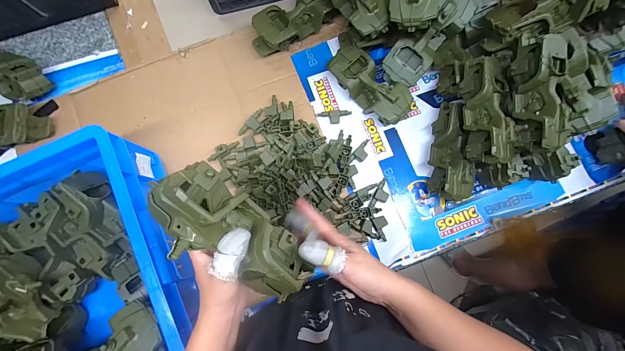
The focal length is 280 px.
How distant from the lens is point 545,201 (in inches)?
20.79

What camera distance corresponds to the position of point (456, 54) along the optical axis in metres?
0.536

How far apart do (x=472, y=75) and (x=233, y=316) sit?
514 mm

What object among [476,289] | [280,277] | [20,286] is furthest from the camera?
[476,289]

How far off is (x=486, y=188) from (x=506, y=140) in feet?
0.452

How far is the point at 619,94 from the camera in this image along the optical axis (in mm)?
559

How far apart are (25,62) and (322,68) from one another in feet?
1.916

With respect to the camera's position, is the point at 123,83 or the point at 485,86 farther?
the point at 123,83

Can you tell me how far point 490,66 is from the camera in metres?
0.440

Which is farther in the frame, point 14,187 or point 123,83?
point 123,83

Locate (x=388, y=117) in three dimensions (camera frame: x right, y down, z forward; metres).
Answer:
(0.142, -0.109, 0.515)

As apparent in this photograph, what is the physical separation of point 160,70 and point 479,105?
0.623 m

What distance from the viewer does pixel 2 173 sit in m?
0.395

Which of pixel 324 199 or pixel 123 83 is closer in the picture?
pixel 324 199

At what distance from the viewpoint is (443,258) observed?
1152 mm

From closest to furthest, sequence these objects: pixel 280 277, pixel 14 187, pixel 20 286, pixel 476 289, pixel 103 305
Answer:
pixel 280 277 → pixel 20 286 → pixel 14 187 → pixel 103 305 → pixel 476 289

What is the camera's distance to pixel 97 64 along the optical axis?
1.942ft

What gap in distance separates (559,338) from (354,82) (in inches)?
33.38

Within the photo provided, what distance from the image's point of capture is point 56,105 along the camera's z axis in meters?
0.566

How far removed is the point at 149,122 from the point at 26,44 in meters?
0.346

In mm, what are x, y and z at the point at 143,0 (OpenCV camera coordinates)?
(-373, -388, 610)

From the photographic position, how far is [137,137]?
1.799 feet

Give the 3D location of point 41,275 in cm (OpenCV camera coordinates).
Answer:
(-42.4, 15.6, 43.1)
